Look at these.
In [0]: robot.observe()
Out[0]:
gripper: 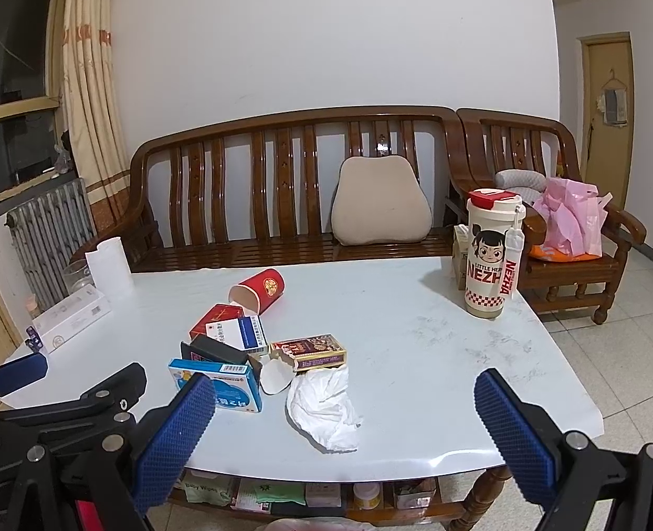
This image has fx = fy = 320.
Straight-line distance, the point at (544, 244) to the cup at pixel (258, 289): 1.03m.
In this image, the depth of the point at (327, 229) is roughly 1.52m.
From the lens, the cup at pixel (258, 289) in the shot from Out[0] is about 0.52m away.
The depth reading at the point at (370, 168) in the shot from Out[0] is 1.37m.
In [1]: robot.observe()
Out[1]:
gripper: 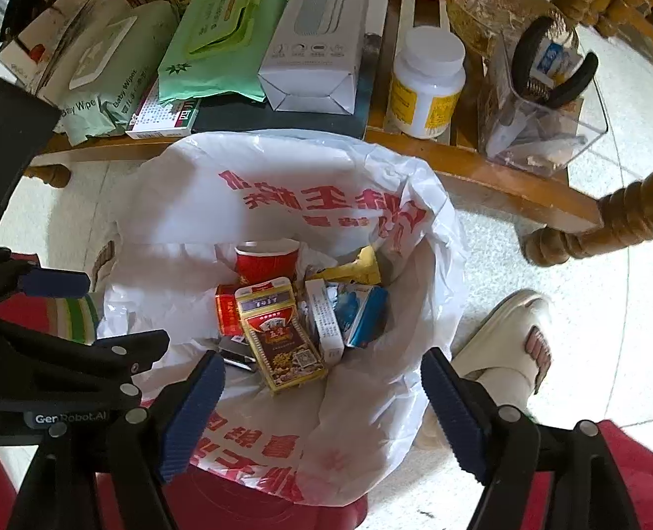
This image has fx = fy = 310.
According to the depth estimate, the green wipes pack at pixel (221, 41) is 0.19m from the camera.
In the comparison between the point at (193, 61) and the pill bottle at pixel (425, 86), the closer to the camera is the pill bottle at pixel (425, 86).
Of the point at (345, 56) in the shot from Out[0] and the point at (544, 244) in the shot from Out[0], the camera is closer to the point at (544, 244) in the shot from Out[0].
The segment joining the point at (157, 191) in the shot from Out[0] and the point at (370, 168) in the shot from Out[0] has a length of 1.14m.
